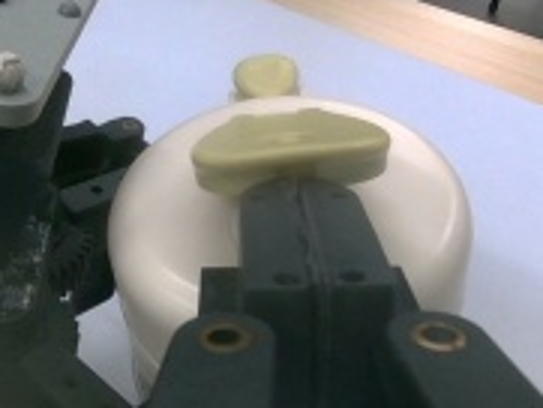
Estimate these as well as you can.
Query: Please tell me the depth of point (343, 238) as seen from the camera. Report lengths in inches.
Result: 3 inches
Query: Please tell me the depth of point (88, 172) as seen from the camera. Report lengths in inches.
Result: 7 inches
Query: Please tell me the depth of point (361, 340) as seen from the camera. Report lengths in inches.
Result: 3 inches
